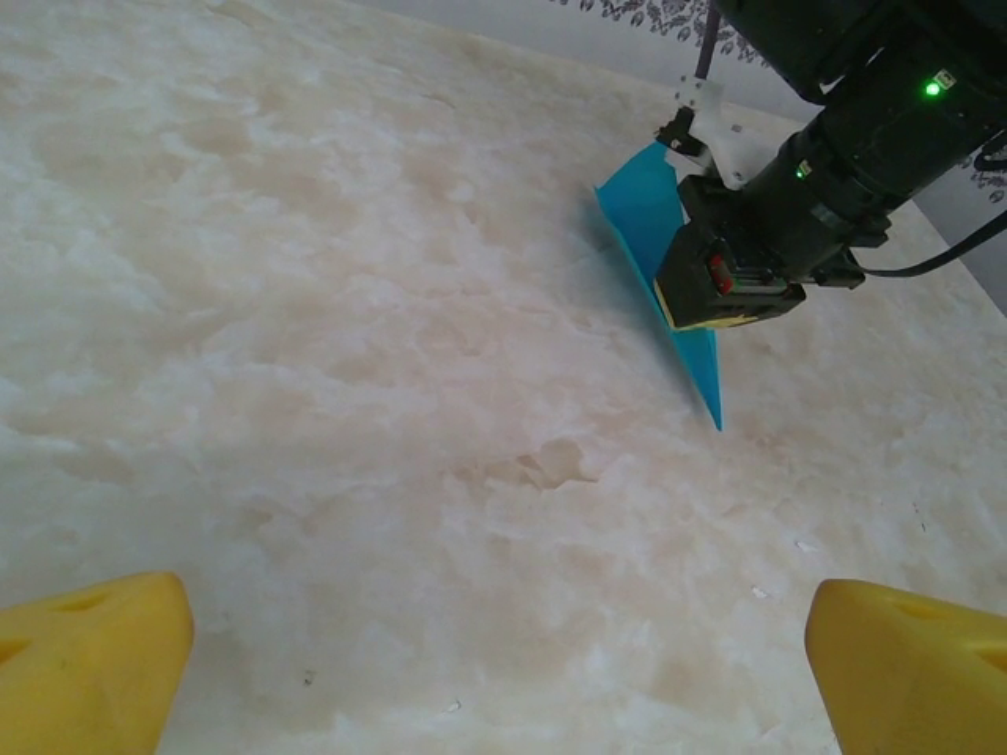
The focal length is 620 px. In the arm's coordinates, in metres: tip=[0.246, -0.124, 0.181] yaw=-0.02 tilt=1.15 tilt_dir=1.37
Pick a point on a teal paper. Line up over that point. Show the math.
Teal paper: at (638, 200)
Where the gripper would land: (314, 748)
Error right in the picture: about 0.143 m
Error up in the picture: about 0.314 m
Picture right, in the arm's axes = (cos(yaw), sin(yaw)) = (cos(-0.02), sin(-0.02)) = (1.000, -0.020)
Picture up, in the arm's axes = (-sin(yaw), cos(yaw)) = (0.020, 1.000)
Move = error right * picture right + error up * picture up = 0.143 * (1.000, -0.020) + 0.314 * (0.020, 1.000) = (0.149, 0.311) m
Target = tip + move = (0.246, -0.124) + (0.149, 0.311) = (0.395, 0.187) m
Length of the move = sqrt(0.149^2 + 0.311^2) = 0.345 m
Already lined up (within 0.02 m)? 0.345 >= 0.02, so no
